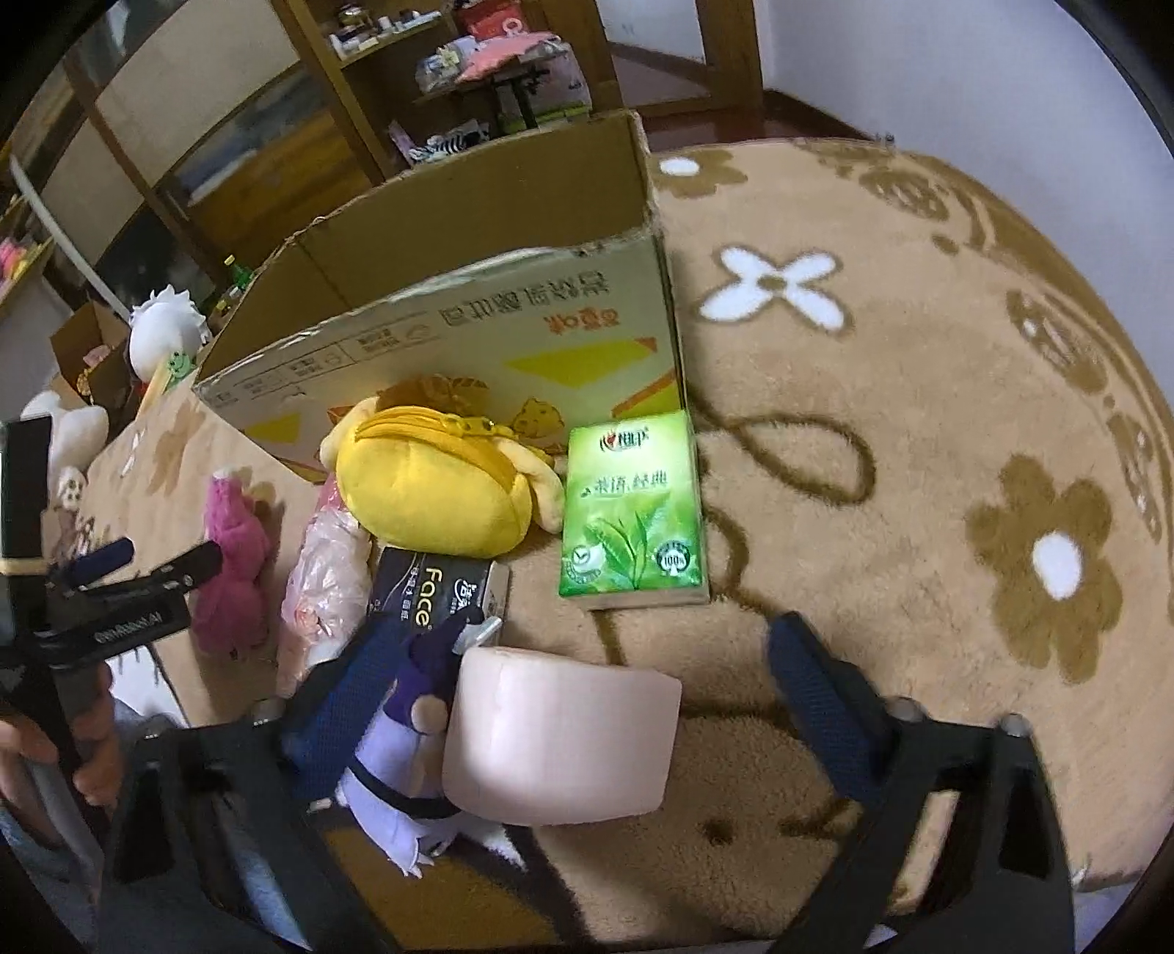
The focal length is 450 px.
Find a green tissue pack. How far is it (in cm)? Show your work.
Location: (630, 514)
Endpoints: (564, 513), (701, 505)
Apparent size = √((701 - 564)² + (513 - 505)²) = 137 px
Physical size ≈ 5.2 cm
Depth = focal length · physical size / apparent size = 450 · 5.2 / 137 = 17.1 cm
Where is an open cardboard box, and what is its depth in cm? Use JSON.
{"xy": [454, 322], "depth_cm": 13.8}
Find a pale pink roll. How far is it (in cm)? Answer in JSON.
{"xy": [562, 740], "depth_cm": 10.9}
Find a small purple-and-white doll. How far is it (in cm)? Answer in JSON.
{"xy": [410, 733], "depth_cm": 12.3}
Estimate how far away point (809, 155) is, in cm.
29.9
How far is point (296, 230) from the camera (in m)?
1.071
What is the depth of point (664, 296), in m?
0.132
